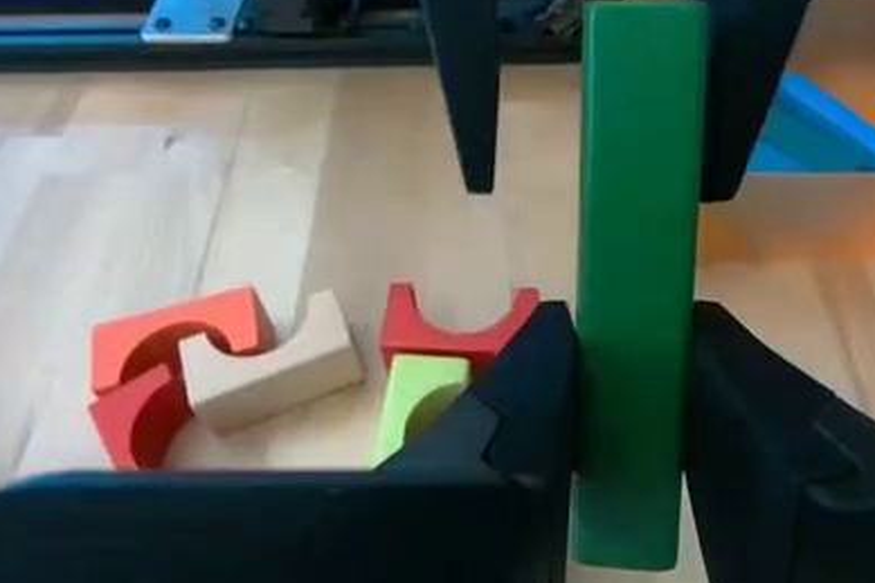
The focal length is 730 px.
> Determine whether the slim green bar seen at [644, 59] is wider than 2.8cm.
no
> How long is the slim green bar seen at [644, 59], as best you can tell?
Maybe 7.5cm.
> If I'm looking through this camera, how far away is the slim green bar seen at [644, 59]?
Depth: 8.8cm.
